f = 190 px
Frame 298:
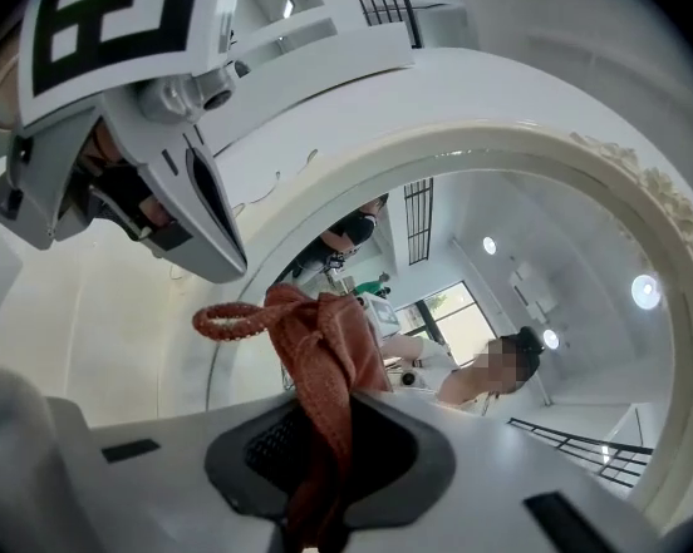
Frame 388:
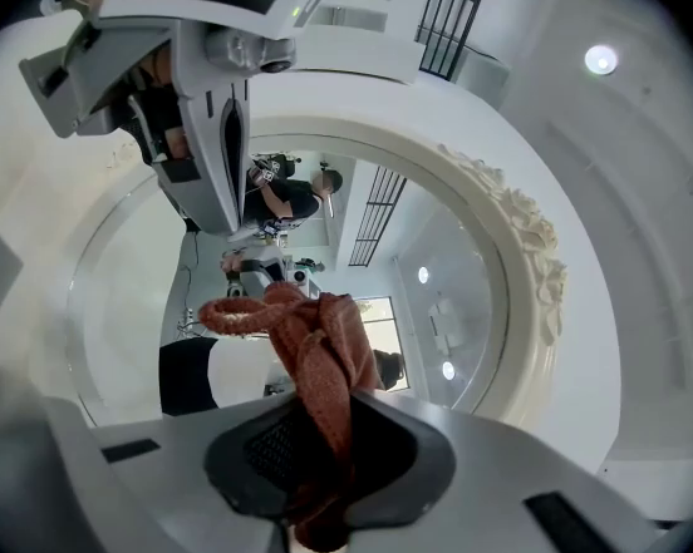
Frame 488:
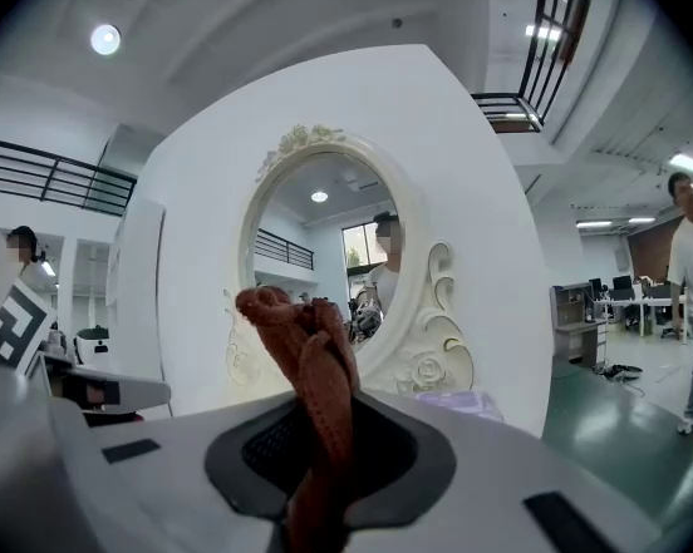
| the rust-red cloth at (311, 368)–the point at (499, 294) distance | 362 mm |
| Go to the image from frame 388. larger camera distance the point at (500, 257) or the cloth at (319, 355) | the point at (500, 257) |
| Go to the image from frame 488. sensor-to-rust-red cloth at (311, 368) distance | 82 mm |
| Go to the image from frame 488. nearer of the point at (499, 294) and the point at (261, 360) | the point at (499, 294) |
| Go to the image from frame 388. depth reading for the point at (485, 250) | 229 mm |
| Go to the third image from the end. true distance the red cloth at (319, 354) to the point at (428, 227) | 6316 mm |
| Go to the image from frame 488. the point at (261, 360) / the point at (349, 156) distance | 581 mm |
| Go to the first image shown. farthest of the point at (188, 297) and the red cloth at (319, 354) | the point at (188, 297) |
